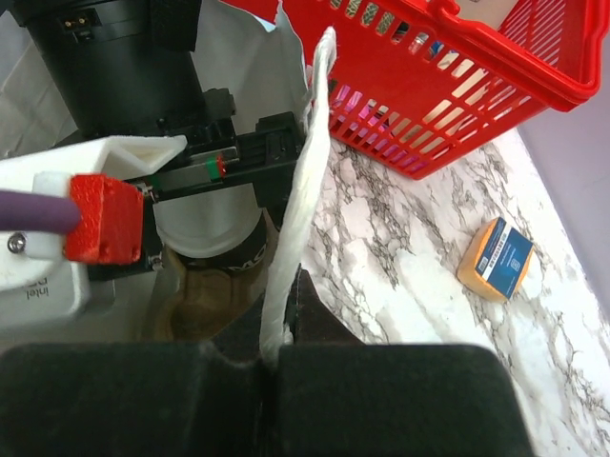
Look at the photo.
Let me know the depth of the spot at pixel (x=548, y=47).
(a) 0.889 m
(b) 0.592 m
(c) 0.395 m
c
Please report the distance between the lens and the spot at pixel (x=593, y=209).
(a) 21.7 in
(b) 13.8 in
a
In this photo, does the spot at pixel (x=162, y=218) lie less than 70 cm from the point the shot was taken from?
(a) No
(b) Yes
b
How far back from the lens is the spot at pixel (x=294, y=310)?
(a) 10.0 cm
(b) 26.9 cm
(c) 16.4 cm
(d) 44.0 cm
a
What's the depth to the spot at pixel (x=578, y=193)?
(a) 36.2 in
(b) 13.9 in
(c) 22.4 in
c
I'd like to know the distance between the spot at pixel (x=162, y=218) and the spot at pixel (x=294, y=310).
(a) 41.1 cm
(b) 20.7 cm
b
